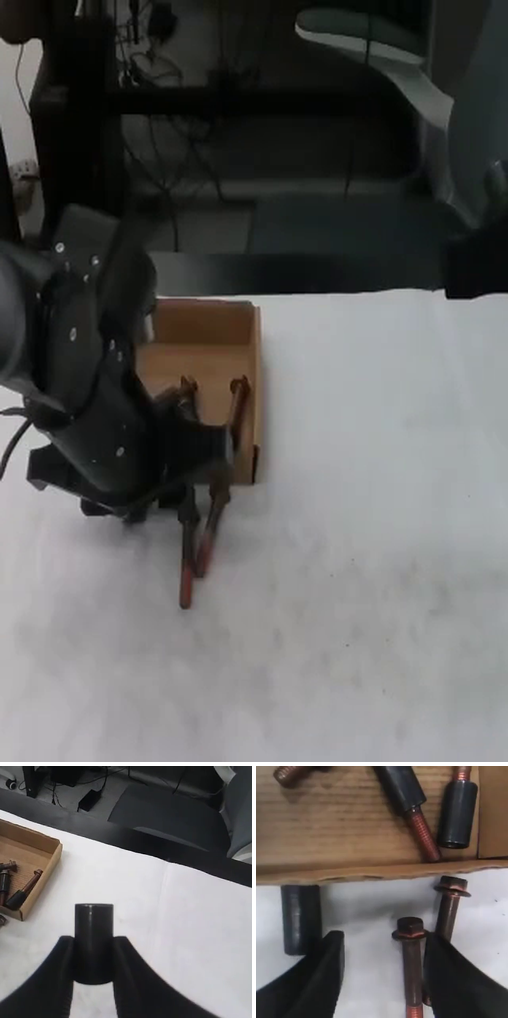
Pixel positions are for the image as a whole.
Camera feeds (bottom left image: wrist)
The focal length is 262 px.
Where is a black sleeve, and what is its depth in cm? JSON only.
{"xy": [94, 921], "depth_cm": 11.7}
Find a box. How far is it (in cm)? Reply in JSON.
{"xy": [41, 885], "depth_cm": 45.4}
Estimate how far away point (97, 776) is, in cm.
181.5
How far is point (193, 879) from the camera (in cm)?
51.7
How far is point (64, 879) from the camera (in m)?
0.49
